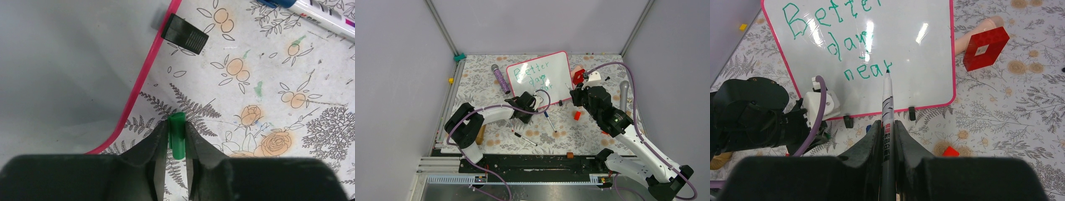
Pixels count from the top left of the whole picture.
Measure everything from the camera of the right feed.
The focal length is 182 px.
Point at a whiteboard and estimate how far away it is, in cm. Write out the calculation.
Position in the image: (919, 63)
Endpoints: (785, 64), (954, 64)
Size in pixels = 954 - 785 = 169 px
True size: about 35.2 cm
Distance = focal length * true size / size in pixels = 182 * 35.2 / 169 = 37.9 cm
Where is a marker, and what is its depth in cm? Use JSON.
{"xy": [887, 100], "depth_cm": 15.4}
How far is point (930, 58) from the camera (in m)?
0.355
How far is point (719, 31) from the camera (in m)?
0.644
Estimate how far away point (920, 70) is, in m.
0.367
